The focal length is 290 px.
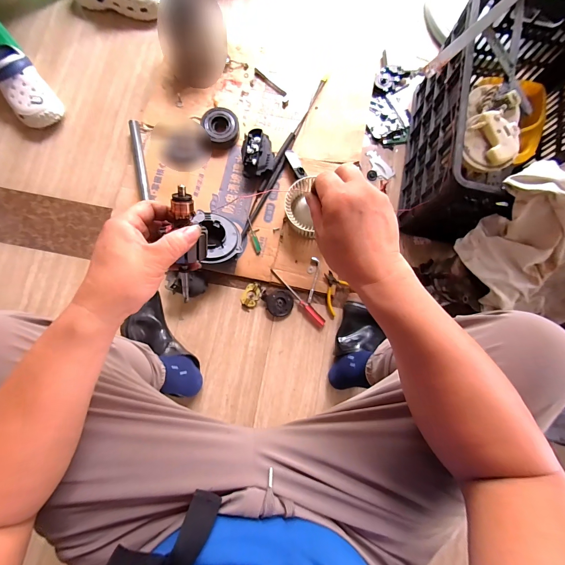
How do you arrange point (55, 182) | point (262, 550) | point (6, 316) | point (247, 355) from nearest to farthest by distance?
point (262, 550)
point (6, 316)
point (247, 355)
point (55, 182)

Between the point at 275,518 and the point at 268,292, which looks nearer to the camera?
the point at 275,518

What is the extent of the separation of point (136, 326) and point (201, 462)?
0.425m

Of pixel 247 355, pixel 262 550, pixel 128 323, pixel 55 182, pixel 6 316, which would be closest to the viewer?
pixel 262 550

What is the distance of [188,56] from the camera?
0.869 m

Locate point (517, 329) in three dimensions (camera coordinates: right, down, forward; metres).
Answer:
(0.268, 0.053, 0.336)

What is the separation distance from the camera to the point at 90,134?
0.867 meters

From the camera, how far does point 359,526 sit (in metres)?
0.351

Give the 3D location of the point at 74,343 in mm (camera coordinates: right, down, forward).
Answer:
(-183, 54, 259)

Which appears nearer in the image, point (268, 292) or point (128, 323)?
point (128, 323)

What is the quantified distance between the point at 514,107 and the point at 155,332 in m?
0.940

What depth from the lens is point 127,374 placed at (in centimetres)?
40.9

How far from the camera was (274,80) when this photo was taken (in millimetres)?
892

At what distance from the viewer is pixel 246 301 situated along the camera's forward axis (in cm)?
78.0

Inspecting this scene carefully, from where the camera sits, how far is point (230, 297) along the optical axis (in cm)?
78.2

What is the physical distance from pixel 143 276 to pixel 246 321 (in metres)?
0.519

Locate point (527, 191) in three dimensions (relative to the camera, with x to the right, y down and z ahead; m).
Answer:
(0.420, -0.156, 0.507)

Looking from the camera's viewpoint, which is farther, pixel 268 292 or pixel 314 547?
pixel 268 292

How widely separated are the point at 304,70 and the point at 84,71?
67.8cm

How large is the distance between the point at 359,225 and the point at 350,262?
0.034 m

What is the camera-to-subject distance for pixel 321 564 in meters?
0.301

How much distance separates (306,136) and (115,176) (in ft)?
1.850

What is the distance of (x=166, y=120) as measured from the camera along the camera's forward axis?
858mm
